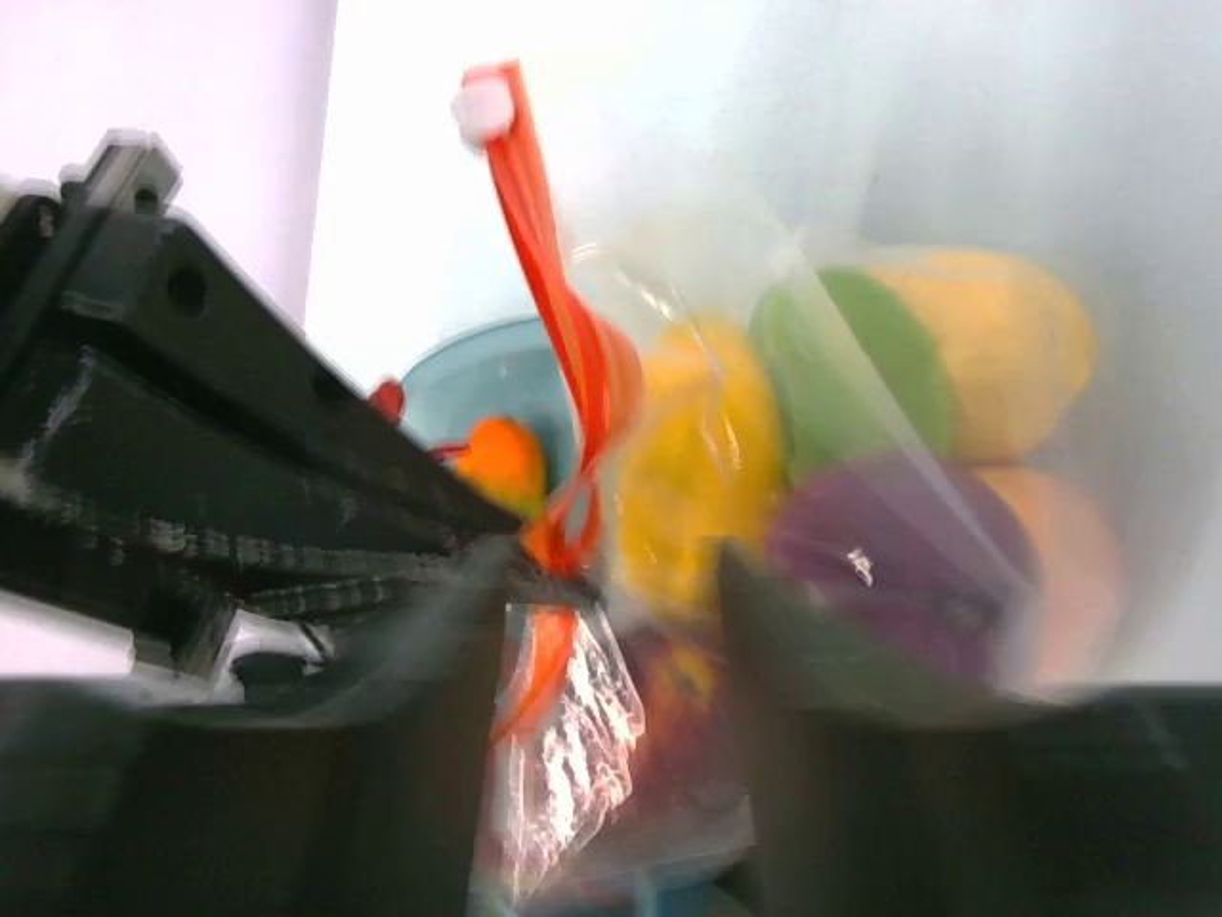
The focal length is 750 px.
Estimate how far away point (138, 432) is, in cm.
12.1
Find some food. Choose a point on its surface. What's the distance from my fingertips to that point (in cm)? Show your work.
Where the fingertips would meet: at (613, 548), depth ≈ 14.9 cm
Food: at (1012, 333), depth ≈ 28.9 cm
Ahead = object depth − fingertip depth = 28.9 − 14.9 = 14.0 cm
Right of the fingertips ≈ 15.5 cm
Down from the fingertips ≈ -6.8 cm
Distance = √(ahead² + right² + down²) = √(14.0² + 15.5² + (-6.8)²) = 22.0 cm
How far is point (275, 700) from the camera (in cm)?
7.1
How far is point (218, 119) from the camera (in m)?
0.728
